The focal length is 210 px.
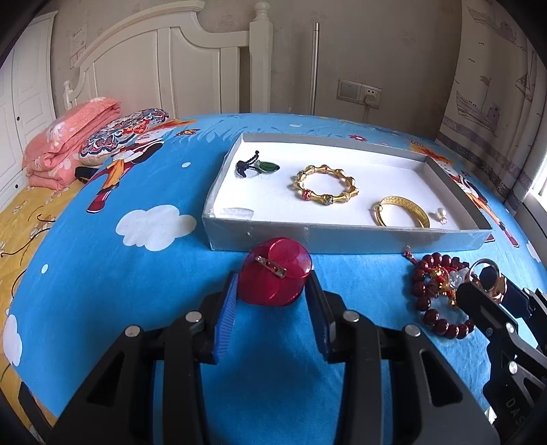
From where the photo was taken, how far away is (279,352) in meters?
0.104

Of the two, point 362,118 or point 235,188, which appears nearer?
point 235,188

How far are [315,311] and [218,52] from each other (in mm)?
917

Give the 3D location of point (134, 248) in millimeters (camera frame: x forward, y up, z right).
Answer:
(154, -20, -119)

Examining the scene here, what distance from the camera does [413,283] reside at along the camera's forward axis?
13.5cm

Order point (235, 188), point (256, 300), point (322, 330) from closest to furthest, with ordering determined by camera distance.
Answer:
point (322, 330) → point (256, 300) → point (235, 188)

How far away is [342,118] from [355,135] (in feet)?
1.504

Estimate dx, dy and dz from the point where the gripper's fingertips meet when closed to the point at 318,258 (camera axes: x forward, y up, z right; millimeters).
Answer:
(24, 10, 34)

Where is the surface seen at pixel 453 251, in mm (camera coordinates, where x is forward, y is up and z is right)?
(158, -27, 187)

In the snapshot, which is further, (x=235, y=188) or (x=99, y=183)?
(x=99, y=183)

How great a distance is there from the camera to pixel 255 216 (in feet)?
0.604

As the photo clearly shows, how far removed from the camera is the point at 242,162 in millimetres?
236

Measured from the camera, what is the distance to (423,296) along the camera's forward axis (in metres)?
0.118

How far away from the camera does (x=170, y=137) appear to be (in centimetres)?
34.2

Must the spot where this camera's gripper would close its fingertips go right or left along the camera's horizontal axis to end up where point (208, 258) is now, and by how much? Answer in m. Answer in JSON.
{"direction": "left", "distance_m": 0.048}

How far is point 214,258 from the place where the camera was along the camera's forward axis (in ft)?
0.499

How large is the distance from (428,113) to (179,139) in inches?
36.76

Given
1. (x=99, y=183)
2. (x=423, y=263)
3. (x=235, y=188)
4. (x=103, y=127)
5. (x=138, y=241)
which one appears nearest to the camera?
(x=423, y=263)

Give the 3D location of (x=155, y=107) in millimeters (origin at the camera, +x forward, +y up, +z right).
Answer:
(797, 578, -576)

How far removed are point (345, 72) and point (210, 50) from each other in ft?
1.778

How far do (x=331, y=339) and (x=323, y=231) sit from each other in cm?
7.9

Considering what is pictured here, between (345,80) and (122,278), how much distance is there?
88.5cm

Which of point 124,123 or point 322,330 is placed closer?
point 322,330

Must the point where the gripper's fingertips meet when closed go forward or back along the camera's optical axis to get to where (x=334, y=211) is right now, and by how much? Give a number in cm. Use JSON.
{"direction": "forward", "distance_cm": 6.2}

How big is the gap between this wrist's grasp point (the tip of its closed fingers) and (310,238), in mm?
39

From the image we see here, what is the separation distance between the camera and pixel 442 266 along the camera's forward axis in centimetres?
13.9

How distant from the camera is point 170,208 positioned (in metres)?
0.194
